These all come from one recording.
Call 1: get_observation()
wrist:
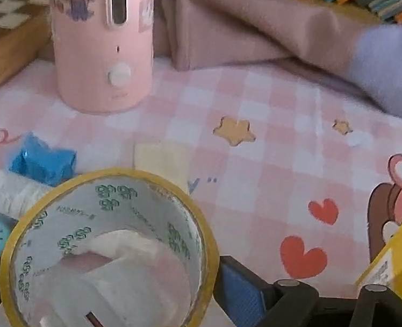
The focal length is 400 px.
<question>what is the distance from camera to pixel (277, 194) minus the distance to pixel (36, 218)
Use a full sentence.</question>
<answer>Pixel (277, 194) is more remote from the camera than pixel (36, 218) by 16cm.</answer>
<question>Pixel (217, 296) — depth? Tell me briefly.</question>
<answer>Along the camera's viewing axis, pixel (217, 296) is 13cm out.</answer>
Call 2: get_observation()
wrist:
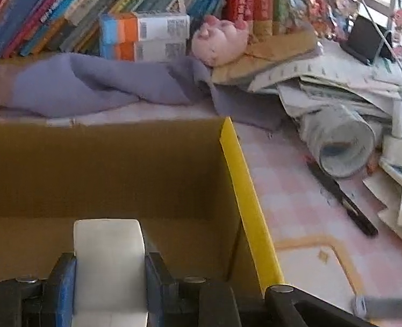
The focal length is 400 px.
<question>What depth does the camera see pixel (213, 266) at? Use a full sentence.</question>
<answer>Relative to the camera, pixel (213, 266) sits at a depth of 37cm.</answer>
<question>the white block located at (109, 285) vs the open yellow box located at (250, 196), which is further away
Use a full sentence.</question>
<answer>Seen from the camera, of the white block located at (109, 285) and the open yellow box located at (250, 196) the further one is the open yellow box.</answer>
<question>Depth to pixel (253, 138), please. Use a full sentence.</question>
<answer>Judging by eye, pixel (253, 138) is 57cm from the camera.</answer>
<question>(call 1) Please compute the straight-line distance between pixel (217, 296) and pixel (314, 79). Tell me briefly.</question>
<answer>From pixel (217, 296) to pixel (314, 79) it is 33cm.</answer>
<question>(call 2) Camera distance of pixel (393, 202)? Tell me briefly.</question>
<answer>Along the camera's viewing axis, pixel (393, 202) is 45cm out.</answer>
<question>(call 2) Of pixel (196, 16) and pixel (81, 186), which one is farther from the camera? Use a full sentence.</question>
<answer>Checking pixel (81, 186) against pixel (196, 16), the farther from the camera turns out to be pixel (196, 16).</answer>
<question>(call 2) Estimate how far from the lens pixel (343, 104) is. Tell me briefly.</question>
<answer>The photo places pixel (343, 104) at a depth of 52cm.</answer>
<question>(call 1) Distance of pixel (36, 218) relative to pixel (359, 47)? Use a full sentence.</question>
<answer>In the real scene, pixel (359, 47) and pixel (36, 218) are separated by 36cm, point to point.</answer>
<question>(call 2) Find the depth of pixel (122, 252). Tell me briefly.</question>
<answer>Along the camera's viewing axis, pixel (122, 252) is 13cm out.</answer>
